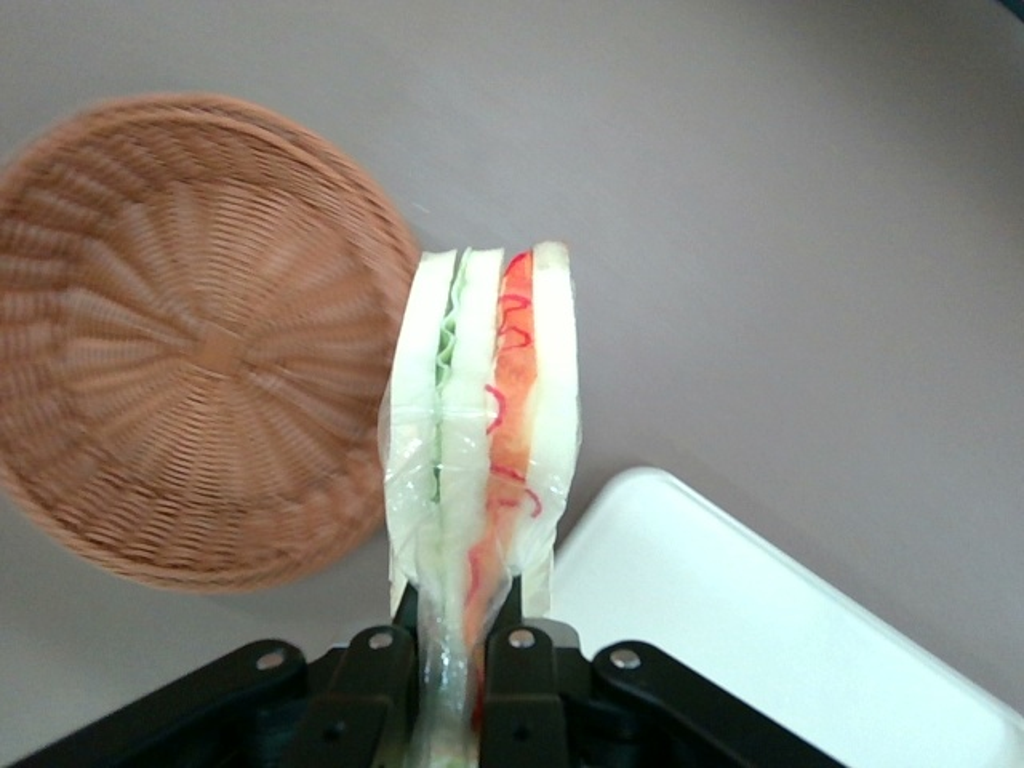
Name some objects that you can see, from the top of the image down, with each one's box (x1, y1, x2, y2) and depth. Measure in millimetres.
brown wicker basket: [0, 94, 418, 592]; 397 mm
white plastic tray: [552, 469, 1024, 768]; 434 mm

